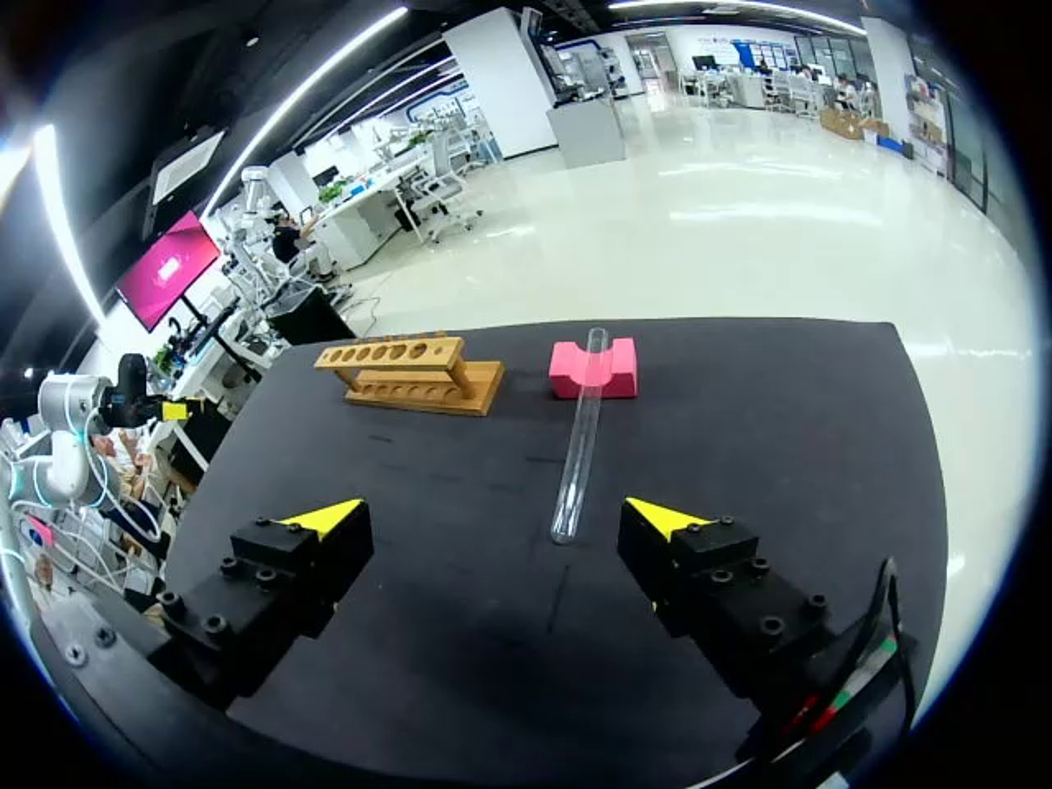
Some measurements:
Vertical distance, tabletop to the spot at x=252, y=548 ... 225mm
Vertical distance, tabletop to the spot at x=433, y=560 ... 0mm
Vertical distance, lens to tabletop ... 270mm
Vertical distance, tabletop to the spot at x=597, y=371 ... 24mm
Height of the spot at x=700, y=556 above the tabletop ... 186mm
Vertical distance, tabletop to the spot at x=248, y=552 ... 224mm
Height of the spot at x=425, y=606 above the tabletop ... 0mm
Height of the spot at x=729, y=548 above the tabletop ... 183mm
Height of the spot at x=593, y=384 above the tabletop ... 20mm
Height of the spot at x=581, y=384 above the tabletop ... 21mm
